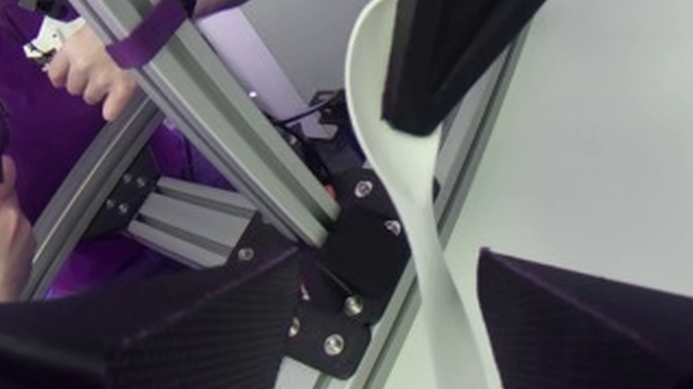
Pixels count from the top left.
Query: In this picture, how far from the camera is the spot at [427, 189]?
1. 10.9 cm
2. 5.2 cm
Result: 1
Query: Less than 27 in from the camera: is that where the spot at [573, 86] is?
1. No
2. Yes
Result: 2
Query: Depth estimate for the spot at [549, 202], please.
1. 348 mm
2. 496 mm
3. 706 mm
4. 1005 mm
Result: 1
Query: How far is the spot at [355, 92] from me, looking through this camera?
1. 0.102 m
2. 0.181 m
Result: 1
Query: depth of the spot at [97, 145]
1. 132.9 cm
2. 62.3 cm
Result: 2
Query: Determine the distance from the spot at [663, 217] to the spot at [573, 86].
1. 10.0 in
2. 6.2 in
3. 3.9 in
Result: 2
